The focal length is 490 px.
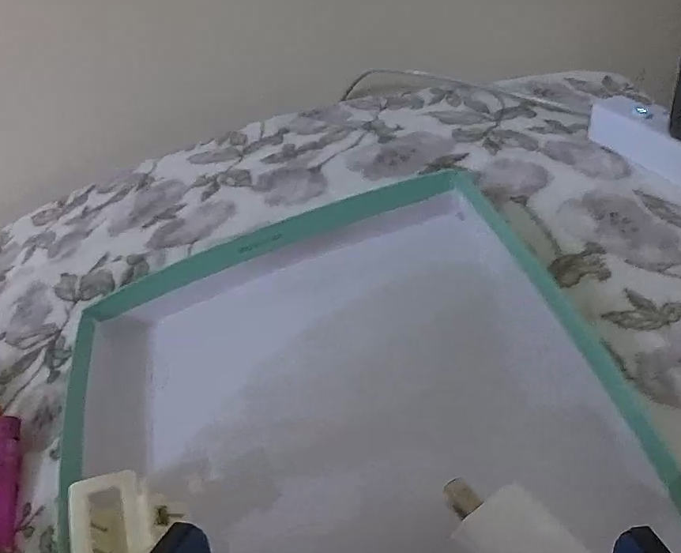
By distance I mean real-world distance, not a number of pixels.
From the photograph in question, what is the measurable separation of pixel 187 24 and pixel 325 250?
12.22 inches

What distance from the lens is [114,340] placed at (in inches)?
10.60

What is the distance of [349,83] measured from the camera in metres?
0.467

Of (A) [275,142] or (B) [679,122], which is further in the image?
(A) [275,142]

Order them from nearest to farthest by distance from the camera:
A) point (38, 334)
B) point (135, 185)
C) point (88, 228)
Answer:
point (38, 334)
point (88, 228)
point (135, 185)

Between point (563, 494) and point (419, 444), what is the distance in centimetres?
6.1

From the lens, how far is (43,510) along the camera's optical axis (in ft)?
0.672

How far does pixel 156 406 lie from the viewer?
0.758 feet

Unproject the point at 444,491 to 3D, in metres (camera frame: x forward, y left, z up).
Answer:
(0.165, -0.038, -0.079)

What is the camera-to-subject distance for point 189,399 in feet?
0.750

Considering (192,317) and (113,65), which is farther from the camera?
(113,65)

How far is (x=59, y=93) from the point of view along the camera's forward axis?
0.441 metres

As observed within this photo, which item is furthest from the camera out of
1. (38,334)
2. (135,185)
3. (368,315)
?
(135,185)

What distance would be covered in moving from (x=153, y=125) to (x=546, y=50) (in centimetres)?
40.7

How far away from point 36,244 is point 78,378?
27.3cm

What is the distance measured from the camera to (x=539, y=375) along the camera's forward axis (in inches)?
7.54

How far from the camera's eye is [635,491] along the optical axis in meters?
0.143

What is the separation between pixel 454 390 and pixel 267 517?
9.4cm

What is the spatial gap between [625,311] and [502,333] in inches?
2.59

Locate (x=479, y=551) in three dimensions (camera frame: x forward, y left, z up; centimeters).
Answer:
(11.1, -3.7, -7.3)

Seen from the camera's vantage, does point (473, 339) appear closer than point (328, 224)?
Yes

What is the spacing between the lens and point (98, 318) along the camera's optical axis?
0.873 ft

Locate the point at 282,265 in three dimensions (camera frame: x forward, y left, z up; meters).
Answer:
(0.280, 0.033, 0.007)
